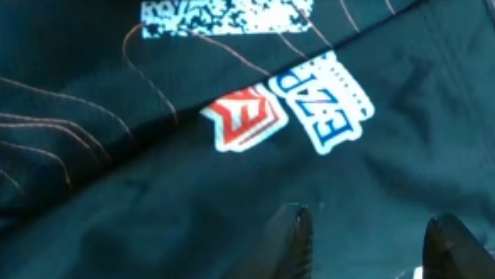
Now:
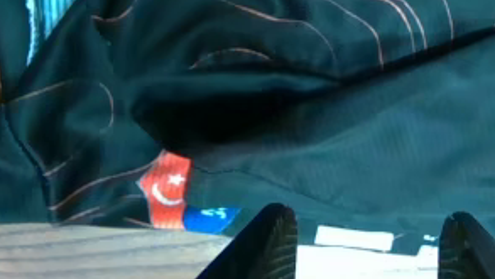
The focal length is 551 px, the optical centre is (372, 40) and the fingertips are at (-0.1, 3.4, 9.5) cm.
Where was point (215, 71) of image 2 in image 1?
out of view
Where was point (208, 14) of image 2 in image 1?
out of view
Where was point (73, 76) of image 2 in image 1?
out of view
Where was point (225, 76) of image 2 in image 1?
out of view
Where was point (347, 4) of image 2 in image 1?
[8, 138]
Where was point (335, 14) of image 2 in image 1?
[1, 150]
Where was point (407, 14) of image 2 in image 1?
[78, 132]
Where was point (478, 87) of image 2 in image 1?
[170, 185]
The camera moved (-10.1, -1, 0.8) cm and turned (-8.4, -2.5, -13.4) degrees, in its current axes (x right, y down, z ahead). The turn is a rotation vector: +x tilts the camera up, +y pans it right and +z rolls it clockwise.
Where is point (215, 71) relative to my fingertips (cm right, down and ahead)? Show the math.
In image 1: out of view, so can't triangulate
Depth by eye ≈ 17.0 cm
Right of the camera = (x - centre x) × depth / focal length = (215 - 372) × 17.0 / 551 = -4.8 cm
Down from the camera = (y - centre y) × depth / focal length = (71 - 40) × 17.0 / 551 = 1.0 cm
Offset = (right, down, depth) - fingertips = (-4.8, 1.0, 17.0) - (-0.1, 3.4, 9.5) = (-4.7, -2.4, 7.5) cm
Is that point where the fingertips would close? no
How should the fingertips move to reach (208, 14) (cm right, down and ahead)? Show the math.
In image 1: out of view, so can't triangulate
Depth by eye ≈ 16.2 cm
Right of the camera = (x - centre x) × depth / focal length = (208 - 372) × 16.2 / 551 = -4.8 cm
Down from the camera = (y - centre y) × depth / focal length = (14 - 40) × 16.2 / 551 = -0.8 cm
Offset = (right, down, depth) - fingertips = (-4.8, -0.8, 16.2) - (-0.1, 3.4, 9.5) = (-4.7, -4.2, 6.7) cm
Is that point where the fingertips would close? no
